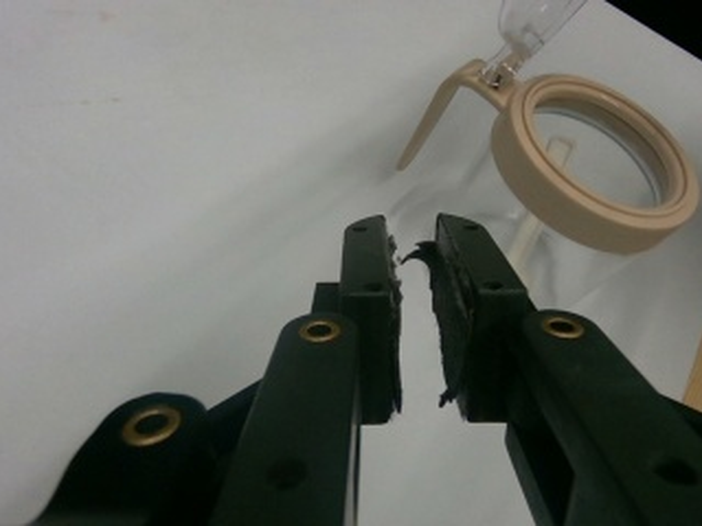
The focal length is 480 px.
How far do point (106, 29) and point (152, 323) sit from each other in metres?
0.19

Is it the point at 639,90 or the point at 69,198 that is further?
the point at 639,90

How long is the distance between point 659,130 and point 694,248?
154 millimetres

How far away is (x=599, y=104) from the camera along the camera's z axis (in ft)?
0.64

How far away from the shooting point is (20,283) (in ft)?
0.62

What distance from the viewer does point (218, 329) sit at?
0.20m

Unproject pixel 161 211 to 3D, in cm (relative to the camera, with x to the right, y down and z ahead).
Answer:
(-8.6, -2.3, 22.1)

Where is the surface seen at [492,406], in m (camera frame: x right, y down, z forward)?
(0.023, 0.024, 0.077)

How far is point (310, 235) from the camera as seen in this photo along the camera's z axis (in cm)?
23.4

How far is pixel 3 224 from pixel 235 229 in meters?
0.09

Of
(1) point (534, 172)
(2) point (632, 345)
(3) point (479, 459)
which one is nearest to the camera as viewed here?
(1) point (534, 172)

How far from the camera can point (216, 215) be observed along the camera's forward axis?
22.7cm

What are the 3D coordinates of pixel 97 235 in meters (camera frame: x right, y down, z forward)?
(-0.107, -0.012, 0.208)

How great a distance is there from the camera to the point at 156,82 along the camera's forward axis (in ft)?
0.86

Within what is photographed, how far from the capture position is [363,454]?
18.5cm

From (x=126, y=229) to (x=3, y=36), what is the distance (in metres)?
0.14

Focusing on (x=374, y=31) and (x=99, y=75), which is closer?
(x=99, y=75)

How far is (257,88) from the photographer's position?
0.919 ft

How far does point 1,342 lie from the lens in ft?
0.58

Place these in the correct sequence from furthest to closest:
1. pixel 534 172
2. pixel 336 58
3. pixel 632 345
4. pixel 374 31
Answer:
pixel 374 31
pixel 336 58
pixel 632 345
pixel 534 172

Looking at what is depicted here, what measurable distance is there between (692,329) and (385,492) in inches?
8.08

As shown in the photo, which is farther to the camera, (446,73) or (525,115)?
(446,73)

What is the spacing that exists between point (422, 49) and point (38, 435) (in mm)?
321
